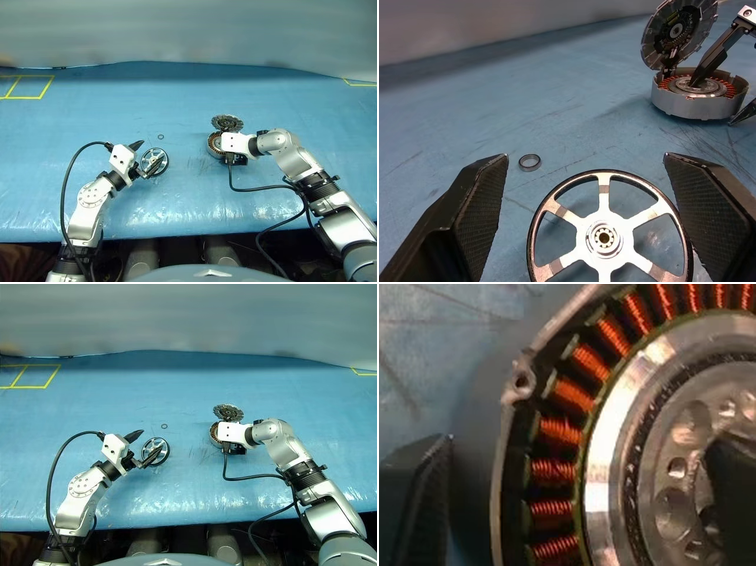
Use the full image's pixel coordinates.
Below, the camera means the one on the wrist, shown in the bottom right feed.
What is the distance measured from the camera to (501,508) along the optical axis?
0.095 meters

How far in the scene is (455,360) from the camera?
0.107m

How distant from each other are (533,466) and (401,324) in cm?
3.7

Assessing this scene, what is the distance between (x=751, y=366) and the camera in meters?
0.106

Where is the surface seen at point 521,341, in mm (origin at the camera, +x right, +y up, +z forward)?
(-9, 16, 106)

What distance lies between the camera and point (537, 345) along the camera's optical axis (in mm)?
92

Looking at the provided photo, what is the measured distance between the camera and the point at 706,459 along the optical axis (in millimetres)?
104

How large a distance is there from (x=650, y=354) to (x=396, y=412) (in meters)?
0.047

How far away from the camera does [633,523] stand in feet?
0.325

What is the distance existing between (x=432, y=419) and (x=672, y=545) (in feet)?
0.161

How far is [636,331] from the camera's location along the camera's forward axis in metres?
0.099

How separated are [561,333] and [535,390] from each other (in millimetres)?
11

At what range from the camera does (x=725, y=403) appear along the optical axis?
0.105m

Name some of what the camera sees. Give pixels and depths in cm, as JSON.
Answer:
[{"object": "motor housing", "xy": [538, 417], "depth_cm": 9.4}]

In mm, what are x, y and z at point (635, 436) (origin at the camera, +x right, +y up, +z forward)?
(11, -2, 98)
